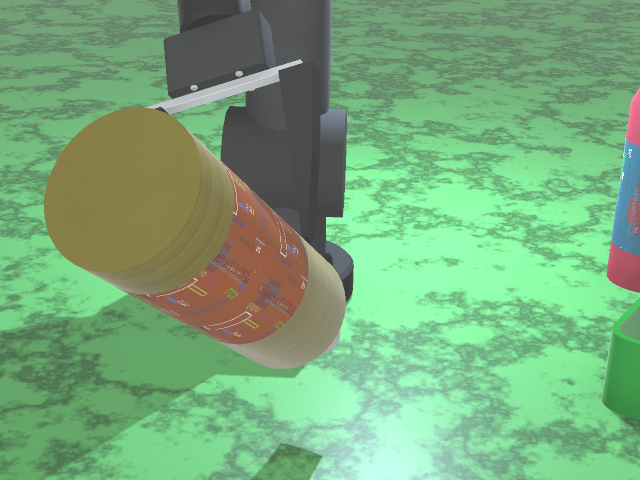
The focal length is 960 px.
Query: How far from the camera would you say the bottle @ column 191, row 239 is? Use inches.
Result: 18.5 inches
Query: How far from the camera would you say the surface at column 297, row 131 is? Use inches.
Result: 24.8 inches
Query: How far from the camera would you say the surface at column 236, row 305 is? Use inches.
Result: 21.4 inches
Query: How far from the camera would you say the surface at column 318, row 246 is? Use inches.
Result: 36.5 inches
